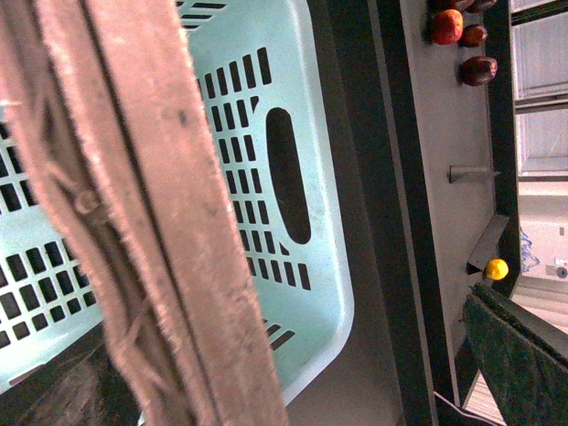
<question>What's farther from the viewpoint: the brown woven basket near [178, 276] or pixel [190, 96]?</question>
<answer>This photo doesn't show any brown woven basket.</answer>
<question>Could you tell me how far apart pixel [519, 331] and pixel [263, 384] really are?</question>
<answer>That's roughly 5.6 centimeters.</answer>
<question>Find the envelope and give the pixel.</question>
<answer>This photo doesn't show any envelope.</answer>
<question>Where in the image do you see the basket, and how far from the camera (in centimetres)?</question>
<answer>[291, 102], 26.1 centimeters</answer>
